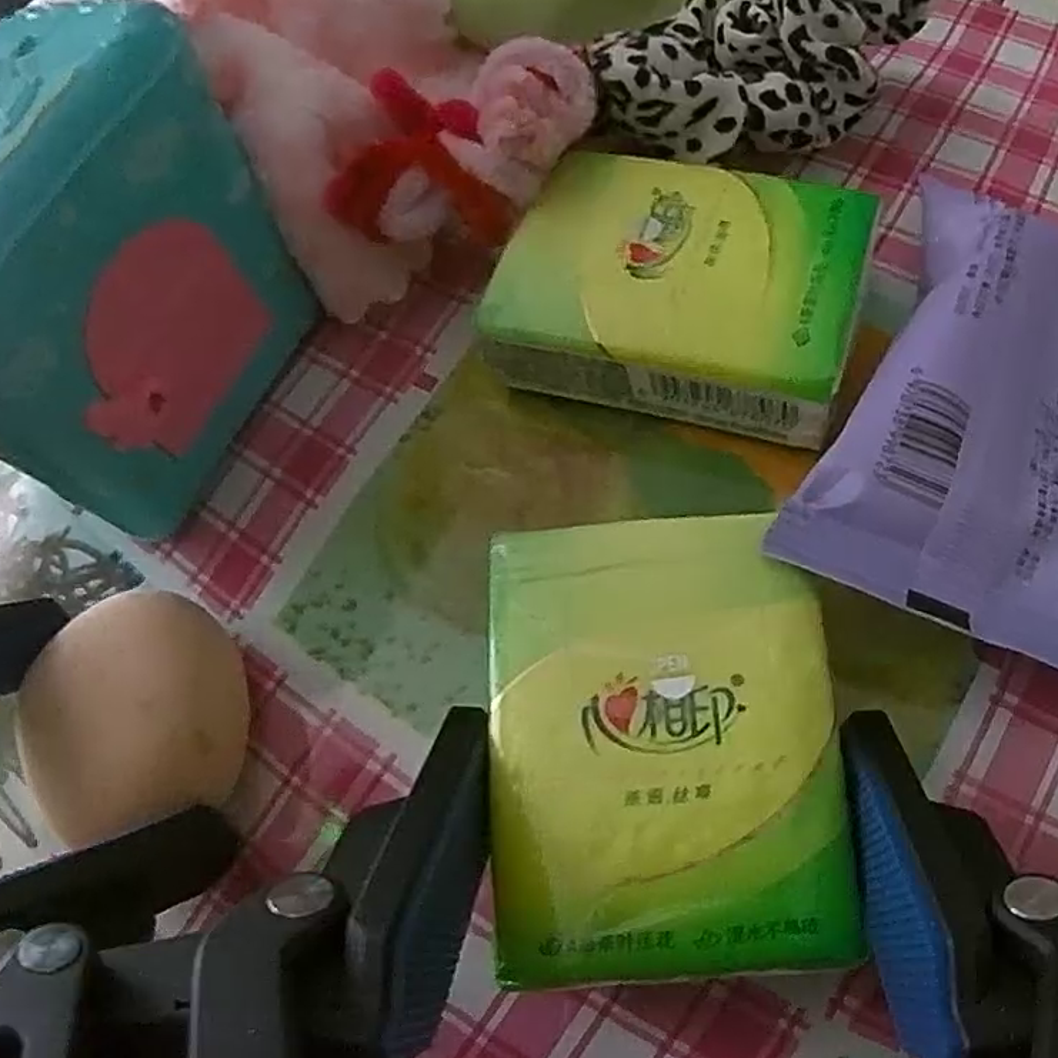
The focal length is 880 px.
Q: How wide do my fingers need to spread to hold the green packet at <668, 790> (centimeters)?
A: Just about 4.4 cm.
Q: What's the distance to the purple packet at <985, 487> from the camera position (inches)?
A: I'd say 4.8 in.
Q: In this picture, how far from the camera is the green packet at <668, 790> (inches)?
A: It's roughly 4.1 in from the lens.
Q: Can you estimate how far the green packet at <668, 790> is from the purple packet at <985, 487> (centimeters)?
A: Looks like 6.3 cm.
